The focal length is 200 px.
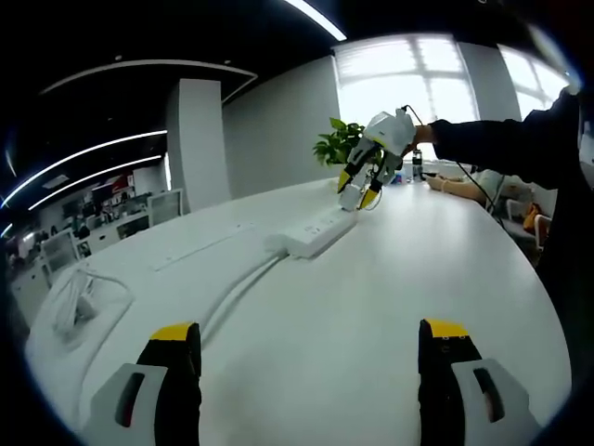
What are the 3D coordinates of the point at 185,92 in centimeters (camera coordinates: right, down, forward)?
(-171.9, -201.1, 186.1)

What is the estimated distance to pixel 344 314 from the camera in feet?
0.530

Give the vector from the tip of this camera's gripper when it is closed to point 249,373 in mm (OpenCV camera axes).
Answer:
(-37, 47, -16)

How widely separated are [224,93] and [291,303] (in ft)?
13.053

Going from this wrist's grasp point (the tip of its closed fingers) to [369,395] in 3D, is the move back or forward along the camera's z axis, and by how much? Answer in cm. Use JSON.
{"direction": "back", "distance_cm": 3.9}

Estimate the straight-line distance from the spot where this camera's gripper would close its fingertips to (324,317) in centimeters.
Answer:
4.7

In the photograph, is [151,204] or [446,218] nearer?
[446,218]

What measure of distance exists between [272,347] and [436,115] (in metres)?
2.484

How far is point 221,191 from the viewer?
107.63 inches

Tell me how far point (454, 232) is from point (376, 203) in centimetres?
29.6

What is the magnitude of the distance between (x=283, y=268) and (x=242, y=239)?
170mm

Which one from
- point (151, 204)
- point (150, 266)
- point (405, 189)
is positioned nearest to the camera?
point (150, 266)

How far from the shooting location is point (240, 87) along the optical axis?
2.592 meters

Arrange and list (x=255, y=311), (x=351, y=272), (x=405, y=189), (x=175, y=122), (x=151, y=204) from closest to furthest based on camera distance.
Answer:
(x=255, y=311) → (x=351, y=272) → (x=405, y=189) → (x=151, y=204) → (x=175, y=122)

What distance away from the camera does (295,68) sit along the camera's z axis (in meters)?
2.159

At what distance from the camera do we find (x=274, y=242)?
30.2 centimetres

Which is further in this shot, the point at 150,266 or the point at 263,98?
the point at 263,98

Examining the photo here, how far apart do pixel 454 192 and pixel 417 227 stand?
0.508 meters

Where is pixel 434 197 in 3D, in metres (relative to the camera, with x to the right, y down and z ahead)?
(0.468, -0.131, 0.594)

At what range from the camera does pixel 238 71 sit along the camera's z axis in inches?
83.19

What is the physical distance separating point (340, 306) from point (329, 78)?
282.0cm

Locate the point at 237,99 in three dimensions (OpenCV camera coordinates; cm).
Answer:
(-126.8, -247.2, 286.7)

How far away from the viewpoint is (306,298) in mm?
189

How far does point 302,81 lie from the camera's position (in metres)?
2.196

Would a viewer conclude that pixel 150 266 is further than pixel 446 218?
No

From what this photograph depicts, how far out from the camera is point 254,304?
18.4 cm

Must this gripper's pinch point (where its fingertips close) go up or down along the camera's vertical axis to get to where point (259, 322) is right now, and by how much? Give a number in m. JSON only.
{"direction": "down", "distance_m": 0.029}
